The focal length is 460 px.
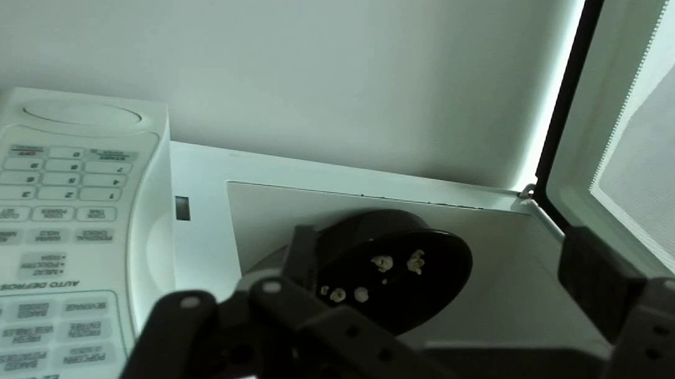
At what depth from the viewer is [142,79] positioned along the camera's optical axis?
1.107ft

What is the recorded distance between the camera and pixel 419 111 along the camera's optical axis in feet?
1.404

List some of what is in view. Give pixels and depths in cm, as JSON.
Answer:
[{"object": "bowl", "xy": [423, 300], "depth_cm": 47.2}, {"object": "microwave", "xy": [201, 260], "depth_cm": 28.0}]

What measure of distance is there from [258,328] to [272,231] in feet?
0.946

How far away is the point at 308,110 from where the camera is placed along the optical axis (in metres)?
0.394

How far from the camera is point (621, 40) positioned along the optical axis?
0.361 meters

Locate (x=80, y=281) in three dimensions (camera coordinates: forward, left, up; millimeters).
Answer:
(206, 114, -41)

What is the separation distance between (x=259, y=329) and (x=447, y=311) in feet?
1.662

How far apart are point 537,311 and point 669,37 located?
0.297 m

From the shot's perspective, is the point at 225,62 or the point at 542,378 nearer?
the point at 542,378

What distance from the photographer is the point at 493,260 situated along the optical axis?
1.734 ft

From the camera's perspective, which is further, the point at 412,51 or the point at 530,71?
the point at 530,71

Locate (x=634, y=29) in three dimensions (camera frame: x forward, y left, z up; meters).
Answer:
(0.349, -0.231, 0.125)

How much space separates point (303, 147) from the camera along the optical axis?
0.417 meters

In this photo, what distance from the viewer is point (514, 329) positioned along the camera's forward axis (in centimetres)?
52.2

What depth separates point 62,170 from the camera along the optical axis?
0.836 feet

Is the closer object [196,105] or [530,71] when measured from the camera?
[196,105]

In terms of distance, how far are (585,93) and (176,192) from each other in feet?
1.178
